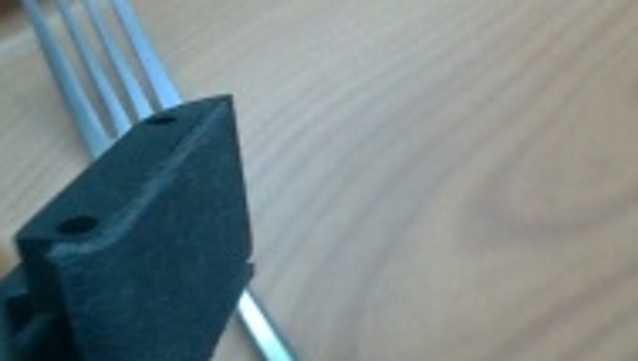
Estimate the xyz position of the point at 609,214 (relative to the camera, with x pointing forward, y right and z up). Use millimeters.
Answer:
(189, 79, -9)

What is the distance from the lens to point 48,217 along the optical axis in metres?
0.084

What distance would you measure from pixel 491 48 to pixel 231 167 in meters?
0.120

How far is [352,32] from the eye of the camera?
0.656ft

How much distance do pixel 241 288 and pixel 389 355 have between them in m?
0.067

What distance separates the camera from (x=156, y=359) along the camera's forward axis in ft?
0.287

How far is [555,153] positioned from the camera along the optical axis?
194 millimetres

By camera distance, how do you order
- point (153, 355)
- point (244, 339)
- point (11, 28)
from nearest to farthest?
point (153, 355)
point (244, 339)
point (11, 28)

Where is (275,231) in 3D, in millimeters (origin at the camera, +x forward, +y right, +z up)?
(176, -9, -12)

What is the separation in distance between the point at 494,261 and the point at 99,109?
10.1 centimetres

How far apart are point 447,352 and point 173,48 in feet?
0.329

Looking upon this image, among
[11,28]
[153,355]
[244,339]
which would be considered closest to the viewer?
[153,355]

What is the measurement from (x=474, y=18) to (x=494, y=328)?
0.296ft

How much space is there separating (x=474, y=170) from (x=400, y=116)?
0.079ft

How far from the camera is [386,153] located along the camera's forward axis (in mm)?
187

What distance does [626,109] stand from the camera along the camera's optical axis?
203 mm

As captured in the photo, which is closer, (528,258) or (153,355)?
(153,355)

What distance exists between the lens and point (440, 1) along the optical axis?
20.8cm

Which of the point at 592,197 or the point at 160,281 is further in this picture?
the point at 592,197

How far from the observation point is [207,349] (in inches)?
3.96

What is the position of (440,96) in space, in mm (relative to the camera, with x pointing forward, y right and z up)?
(196, 33, 23)

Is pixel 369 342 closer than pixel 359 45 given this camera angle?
Yes

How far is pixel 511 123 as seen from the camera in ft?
0.643
